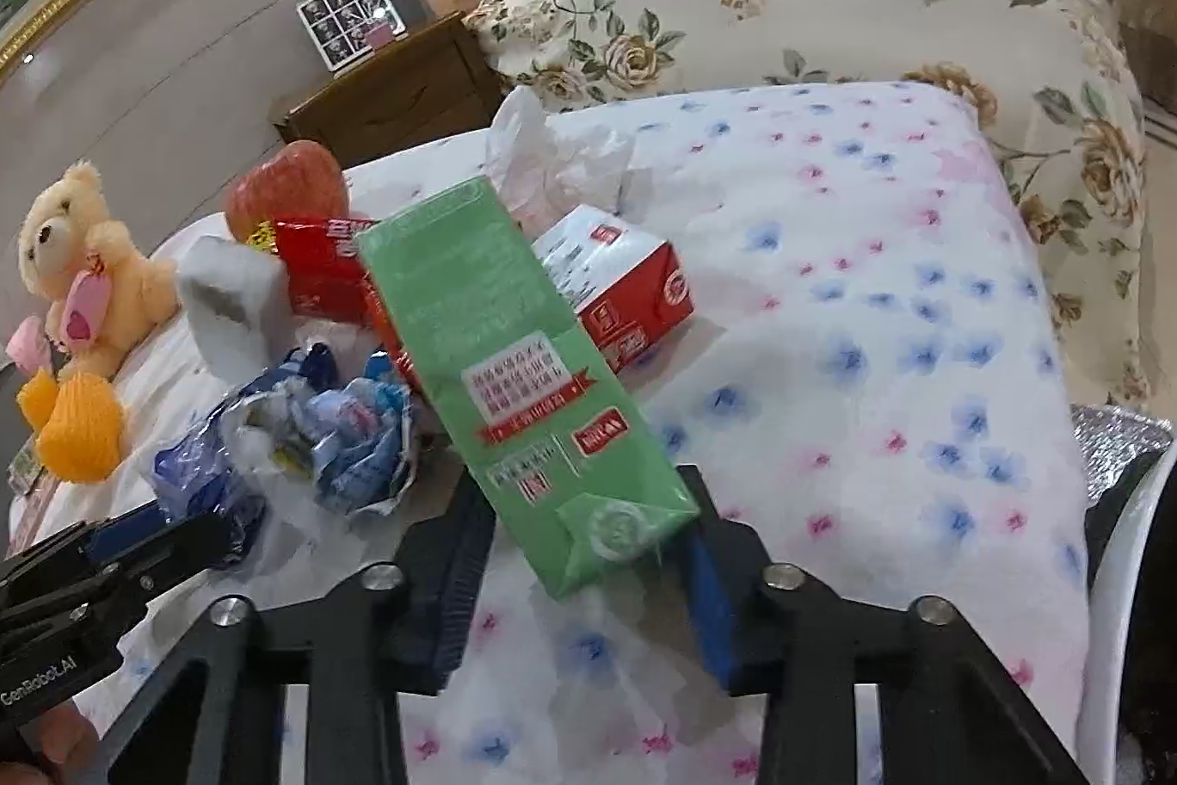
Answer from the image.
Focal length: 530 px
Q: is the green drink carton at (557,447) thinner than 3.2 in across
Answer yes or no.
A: Yes.
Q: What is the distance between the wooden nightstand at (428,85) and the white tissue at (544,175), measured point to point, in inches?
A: About 48.0 in, straight-line.
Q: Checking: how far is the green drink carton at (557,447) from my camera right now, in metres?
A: 0.098 m from the camera.
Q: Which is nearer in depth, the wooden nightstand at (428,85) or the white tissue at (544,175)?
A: Should be the white tissue.
